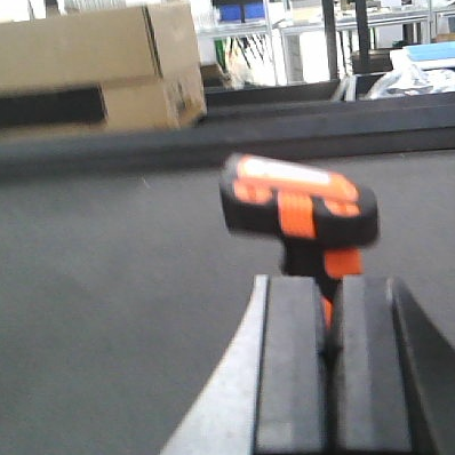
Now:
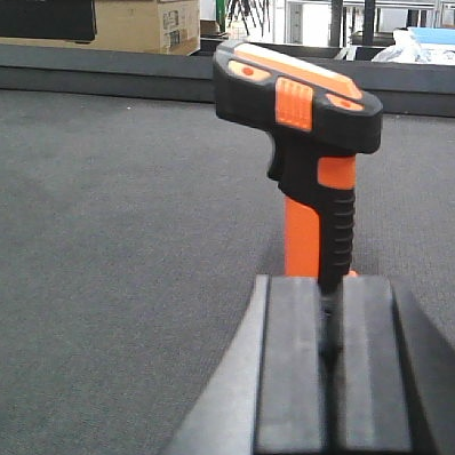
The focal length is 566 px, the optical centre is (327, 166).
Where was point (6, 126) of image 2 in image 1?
[35, 222]
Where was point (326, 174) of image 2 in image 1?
[333, 265]
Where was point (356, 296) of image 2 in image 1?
on the gripper
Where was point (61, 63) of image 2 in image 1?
[78, 149]
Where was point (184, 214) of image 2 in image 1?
[211, 296]
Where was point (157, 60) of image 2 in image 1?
[166, 135]
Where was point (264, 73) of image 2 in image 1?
[266, 193]
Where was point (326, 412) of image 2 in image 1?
on the gripper
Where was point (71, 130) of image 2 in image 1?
[96, 218]
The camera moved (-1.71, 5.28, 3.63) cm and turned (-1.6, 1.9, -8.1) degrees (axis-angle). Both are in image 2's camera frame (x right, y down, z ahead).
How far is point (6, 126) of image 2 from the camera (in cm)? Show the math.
Match in image 1: (35, 222)
Lens distortion: small
Corrected for the turn = (35, 222) rotated by (1.6, -1.9, 8.1) degrees = (7, 163)
Disparity in y = 163 - 126 = 37 px
Pixels from centre = 163 - 166 = -3 px
Depth = (focal length * move down - pixels from centre * move ahead) / disparity = (566 * 5.28 - (-3) * 3.63) / 37 = (2988.48 - (-10.89)) / 37 = 2999.37 / 37 = 81.1 cm
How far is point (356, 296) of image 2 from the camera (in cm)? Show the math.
Match in image 1: it moves with the camera, so can't triangulate
Depth by eye: about 10.6 cm
